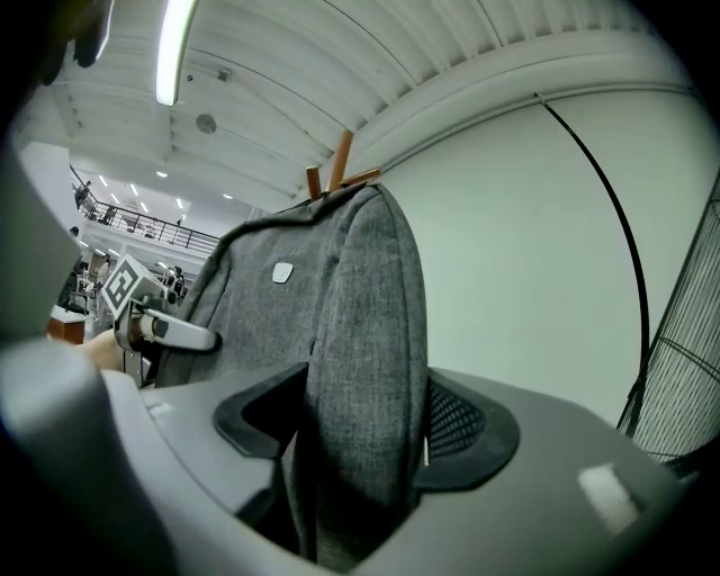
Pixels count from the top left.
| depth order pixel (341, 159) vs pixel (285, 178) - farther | pixel (285, 178) |
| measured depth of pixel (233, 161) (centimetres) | 150 |
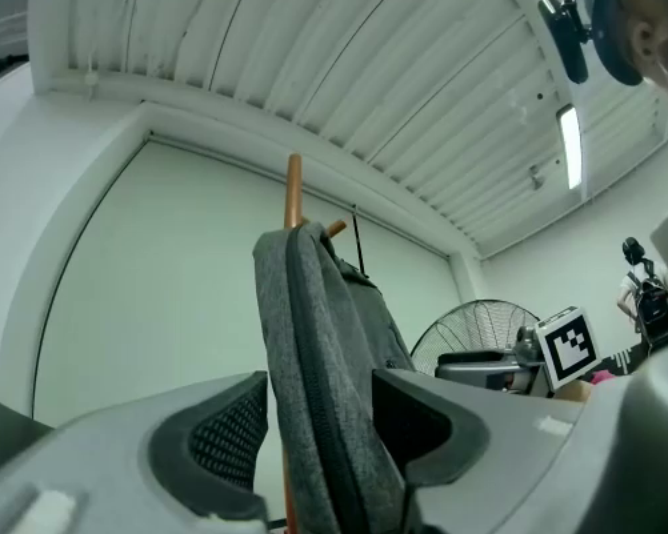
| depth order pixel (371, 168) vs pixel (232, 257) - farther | pixel (371, 168) |
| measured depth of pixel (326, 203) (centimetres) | 165 |
